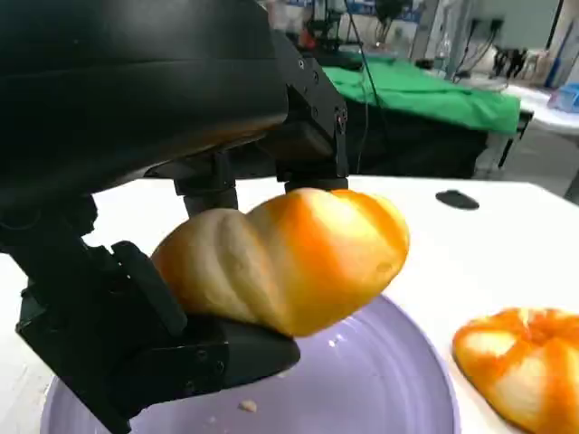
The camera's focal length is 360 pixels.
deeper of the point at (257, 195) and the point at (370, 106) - The point at (370, 106)
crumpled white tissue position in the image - Not in frame
